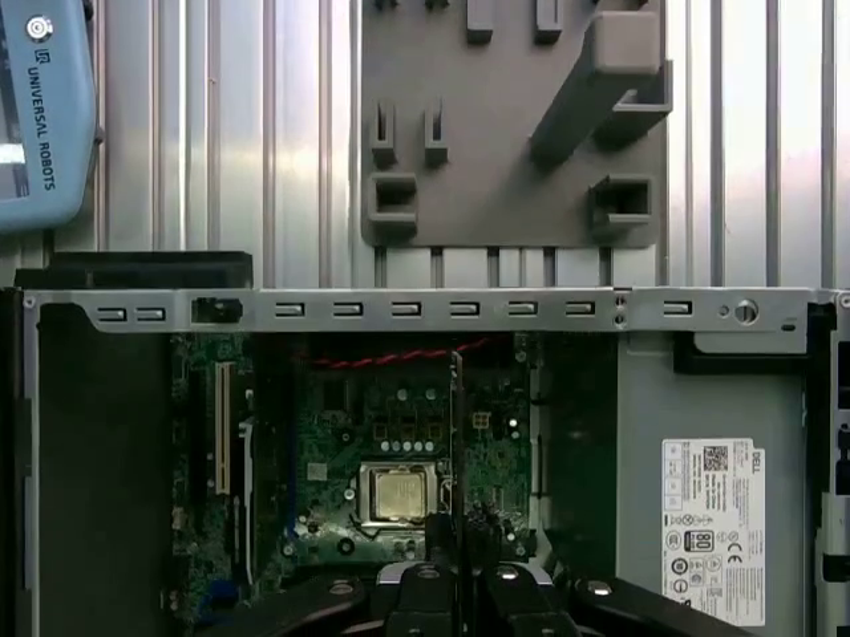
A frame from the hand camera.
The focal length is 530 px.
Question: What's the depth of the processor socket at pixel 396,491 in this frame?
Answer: It's roughly 35 centimeters from the lens.

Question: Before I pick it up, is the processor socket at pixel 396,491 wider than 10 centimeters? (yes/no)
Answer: no

